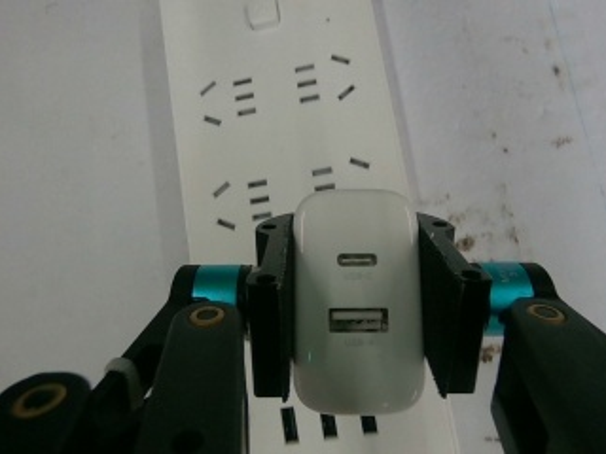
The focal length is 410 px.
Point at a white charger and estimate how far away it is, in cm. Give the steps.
Position in the image: (360, 369)
Edge pixels: (358, 190), (358, 413)
Span in pixels = 413 - 190 = 223 px
Actual span ≈ 5.3 cm
Distance = focal length * actual span / span in pixels = 410 * 5.3 / 223 = 9.7 cm
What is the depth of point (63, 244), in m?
0.196
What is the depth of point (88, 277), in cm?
19.3
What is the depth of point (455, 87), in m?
0.181
